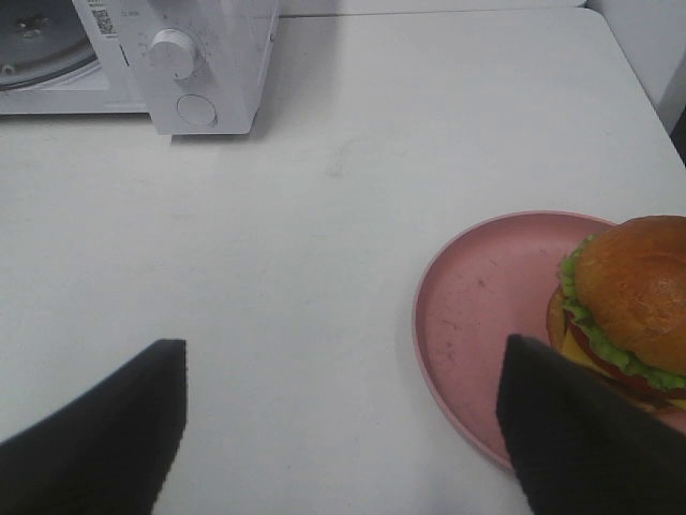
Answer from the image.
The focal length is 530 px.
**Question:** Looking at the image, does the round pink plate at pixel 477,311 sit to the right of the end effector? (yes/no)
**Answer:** Yes.

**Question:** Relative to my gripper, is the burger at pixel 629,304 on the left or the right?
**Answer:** right

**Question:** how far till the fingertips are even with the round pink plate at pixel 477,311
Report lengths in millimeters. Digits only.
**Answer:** 238

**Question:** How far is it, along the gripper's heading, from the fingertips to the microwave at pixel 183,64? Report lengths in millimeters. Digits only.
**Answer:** 369

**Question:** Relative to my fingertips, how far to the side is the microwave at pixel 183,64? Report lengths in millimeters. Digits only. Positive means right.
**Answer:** -124

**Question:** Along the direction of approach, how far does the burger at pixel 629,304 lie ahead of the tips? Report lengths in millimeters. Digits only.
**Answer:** 133

